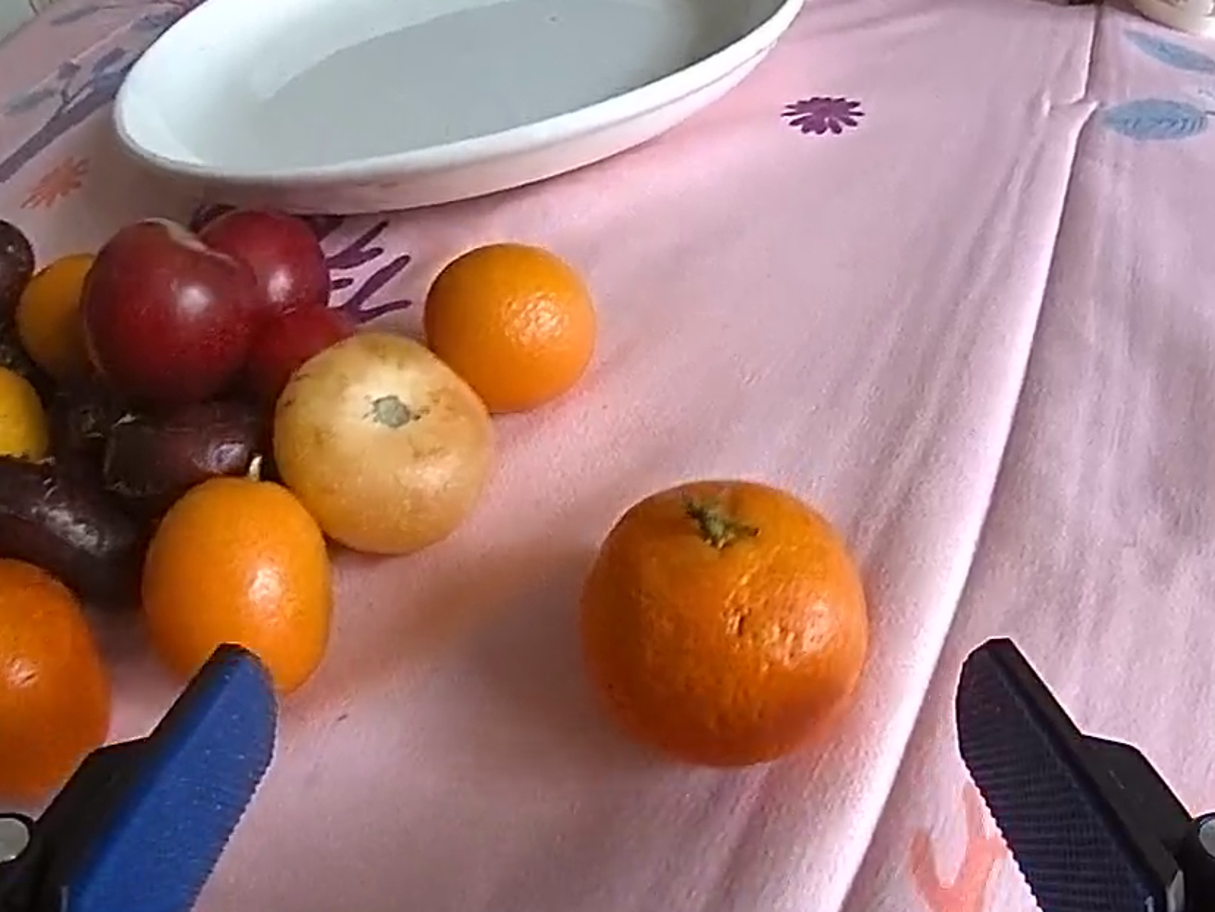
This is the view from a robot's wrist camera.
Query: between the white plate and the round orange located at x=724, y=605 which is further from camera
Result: The white plate.
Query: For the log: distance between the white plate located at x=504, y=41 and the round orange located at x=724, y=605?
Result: Close to 27.9 cm.
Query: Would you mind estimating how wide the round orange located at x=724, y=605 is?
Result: 4.3 cm wide.
